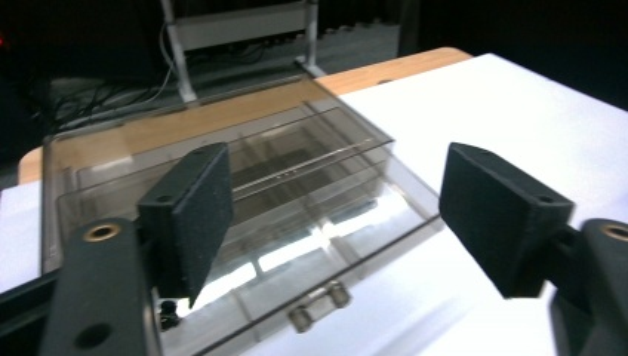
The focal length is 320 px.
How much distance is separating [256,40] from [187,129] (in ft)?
6.987

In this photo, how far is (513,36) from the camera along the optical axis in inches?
38.42

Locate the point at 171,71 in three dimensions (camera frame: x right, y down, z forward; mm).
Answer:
(-801, -595, 1790)

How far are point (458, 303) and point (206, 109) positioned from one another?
286 millimetres

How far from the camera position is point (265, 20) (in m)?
1.856

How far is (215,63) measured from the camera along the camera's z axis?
81.11 inches

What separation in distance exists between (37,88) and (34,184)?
1.651m

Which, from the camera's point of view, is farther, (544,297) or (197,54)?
(197,54)

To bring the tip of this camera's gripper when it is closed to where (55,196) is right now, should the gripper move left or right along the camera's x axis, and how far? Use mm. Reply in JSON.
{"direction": "left", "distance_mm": 174}

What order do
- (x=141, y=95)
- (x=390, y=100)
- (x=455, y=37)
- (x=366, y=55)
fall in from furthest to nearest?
(x=366, y=55) → (x=141, y=95) → (x=455, y=37) → (x=390, y=100)

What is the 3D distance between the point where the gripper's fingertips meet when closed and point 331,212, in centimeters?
17.8

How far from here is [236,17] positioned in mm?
1741

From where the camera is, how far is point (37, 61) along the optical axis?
153.7 centimetres

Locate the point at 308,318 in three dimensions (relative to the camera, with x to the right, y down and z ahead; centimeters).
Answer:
(-0.3, 7.3, 16.9)

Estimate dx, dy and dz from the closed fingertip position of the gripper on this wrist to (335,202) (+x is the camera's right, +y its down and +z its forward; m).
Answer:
(0.009, 0.019, 0.169)

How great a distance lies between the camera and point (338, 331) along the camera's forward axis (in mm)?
252

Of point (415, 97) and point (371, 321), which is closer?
point (371, 321)

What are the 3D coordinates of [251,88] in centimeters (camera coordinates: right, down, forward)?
(-6.2, -8.8, 31.5)

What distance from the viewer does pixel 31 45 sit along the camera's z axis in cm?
149.1

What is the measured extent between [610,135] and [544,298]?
1.102 feet

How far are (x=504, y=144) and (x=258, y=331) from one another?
421mm

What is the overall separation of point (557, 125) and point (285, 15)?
69.82 inches

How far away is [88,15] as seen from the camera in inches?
57.37

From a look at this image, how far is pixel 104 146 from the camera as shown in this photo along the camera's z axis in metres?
0.273

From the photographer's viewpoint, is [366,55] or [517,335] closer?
[517,335]

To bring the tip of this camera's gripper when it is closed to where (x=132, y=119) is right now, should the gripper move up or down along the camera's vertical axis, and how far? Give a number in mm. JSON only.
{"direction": "up", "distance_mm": 53}

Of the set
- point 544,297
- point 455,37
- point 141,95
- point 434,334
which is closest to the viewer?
point 434,334
